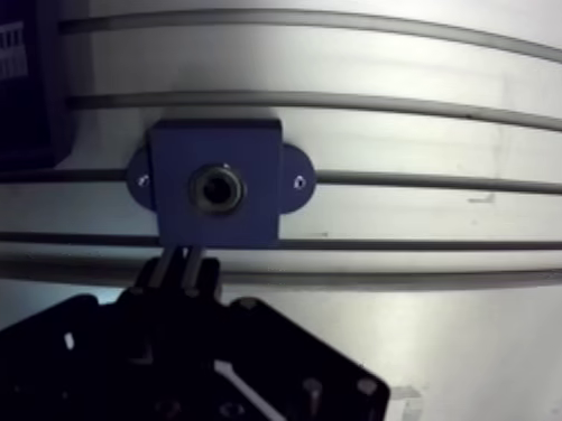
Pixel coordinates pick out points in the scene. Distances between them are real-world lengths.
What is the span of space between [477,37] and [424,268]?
17.0 centimetres

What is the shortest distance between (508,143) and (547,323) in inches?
7.12

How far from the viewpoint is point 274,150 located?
23.9 cm

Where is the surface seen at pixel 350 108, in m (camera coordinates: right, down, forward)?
(0.043, -0.063, 0.256)

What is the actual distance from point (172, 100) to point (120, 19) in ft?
0.201

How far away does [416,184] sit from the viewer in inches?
11.08

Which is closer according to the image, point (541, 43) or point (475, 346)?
point (541, 43)

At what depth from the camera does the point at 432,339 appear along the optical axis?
32.5 cm

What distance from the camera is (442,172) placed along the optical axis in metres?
0.274

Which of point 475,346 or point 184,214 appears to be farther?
point 475,346

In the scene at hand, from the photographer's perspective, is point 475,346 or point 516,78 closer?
point 516,78

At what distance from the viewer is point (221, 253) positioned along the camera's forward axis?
0.297 m

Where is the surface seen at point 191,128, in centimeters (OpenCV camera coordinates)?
(-5.0, -4.6, 23.4)

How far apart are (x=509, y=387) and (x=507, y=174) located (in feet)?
0.761

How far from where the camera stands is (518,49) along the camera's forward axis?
0.240 meters

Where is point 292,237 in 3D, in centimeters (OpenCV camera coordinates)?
(0.8, 1.9, 29.2)

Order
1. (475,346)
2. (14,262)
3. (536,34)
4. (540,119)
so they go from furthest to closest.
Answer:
(475,346) → (14,262) → (540,119) → (536,34)

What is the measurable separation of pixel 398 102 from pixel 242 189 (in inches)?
4.39

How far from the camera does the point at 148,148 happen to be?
251 mm

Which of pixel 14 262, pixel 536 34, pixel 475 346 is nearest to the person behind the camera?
pixel 536 34

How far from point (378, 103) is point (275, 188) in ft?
0.276

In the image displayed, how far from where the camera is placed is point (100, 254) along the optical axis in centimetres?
29.4

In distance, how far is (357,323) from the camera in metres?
0.315
